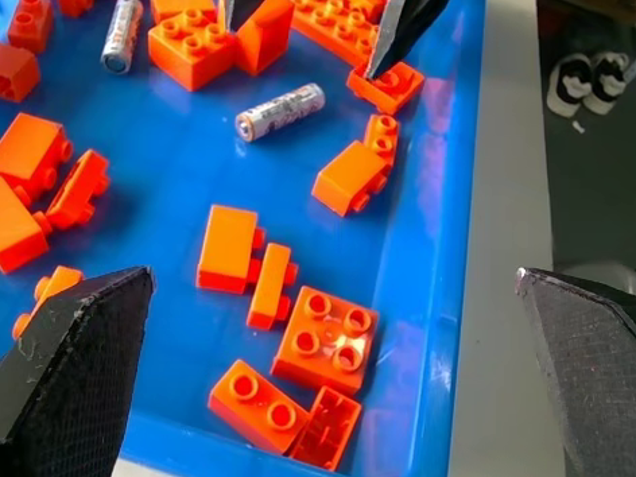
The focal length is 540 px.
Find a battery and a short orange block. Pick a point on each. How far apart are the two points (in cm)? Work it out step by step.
Battery: at (302, 101), depth ≈ 24.9 cm
Short orange block: at (256, 410), depth ≈ 16.5 cm
Gap across the image ≈ 11.9 cm
Depth gap = 24.9 - 16.5 = 8.4 cm
Straight-line distance = sqrt(gap across the image^2 + depth gap^2) = sqrt(11.9^2 + 8.4^2) = 14.6 cm
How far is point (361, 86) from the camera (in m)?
0.265
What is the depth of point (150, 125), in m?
0.239
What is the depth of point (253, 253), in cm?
21.0
